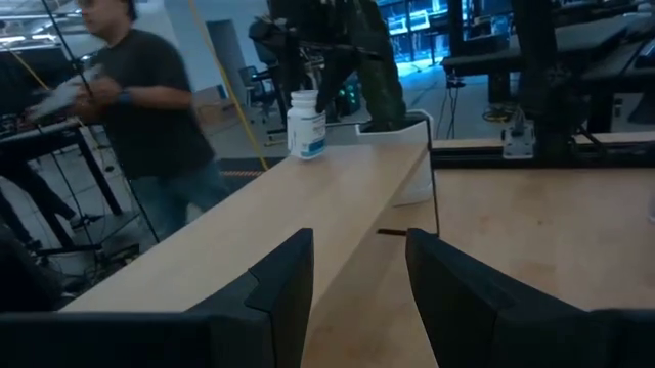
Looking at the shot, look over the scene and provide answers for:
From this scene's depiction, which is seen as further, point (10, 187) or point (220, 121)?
point (220, 121)

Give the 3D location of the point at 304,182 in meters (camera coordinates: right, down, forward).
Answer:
(-0.031, -0.006, 0.394)

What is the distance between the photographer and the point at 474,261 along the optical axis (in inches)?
3.12

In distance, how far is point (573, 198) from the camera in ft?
1.665

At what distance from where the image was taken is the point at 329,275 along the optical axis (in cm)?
22.4

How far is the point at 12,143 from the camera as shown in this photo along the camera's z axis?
85.67 inches

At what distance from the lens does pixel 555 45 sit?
53.4 cm

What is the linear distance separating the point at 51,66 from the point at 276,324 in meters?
3.095

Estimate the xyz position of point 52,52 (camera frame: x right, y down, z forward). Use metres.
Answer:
(-1.961, -0.952, 2.317)

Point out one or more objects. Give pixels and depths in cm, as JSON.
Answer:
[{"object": "board", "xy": [308, 205], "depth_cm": 33.3}]

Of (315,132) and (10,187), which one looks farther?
(10,187)

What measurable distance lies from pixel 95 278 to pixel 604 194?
2635 mm

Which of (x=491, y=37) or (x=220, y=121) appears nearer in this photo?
(x=491, y=37)

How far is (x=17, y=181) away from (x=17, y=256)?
91.3 cm

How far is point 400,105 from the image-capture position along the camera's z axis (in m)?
0.564

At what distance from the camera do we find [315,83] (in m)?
0.435

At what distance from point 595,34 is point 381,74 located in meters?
0.978

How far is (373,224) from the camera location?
0.278 m
